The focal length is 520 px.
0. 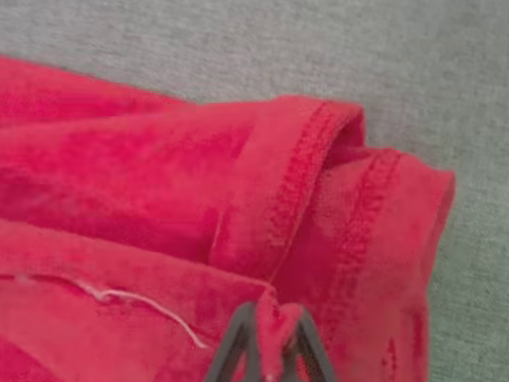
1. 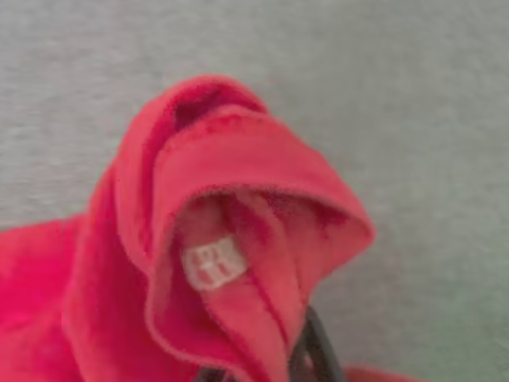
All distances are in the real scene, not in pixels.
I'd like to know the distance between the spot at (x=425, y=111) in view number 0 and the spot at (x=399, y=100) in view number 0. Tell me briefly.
Somewhere around 0.3 inches.
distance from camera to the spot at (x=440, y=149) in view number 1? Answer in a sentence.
The camera is 6.6 inches from the spot at (x=440, y=149) in view number 1.
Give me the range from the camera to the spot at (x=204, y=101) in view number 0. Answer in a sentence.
I'd estimate 6.2 inches.
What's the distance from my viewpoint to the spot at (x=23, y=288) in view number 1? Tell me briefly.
Roughly 6.2 inches from the viewpoint.
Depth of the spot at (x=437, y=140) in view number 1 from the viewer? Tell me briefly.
Estimated at 6.6 inches.
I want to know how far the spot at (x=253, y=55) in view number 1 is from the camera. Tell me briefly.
About 7.0 inches from the camera.
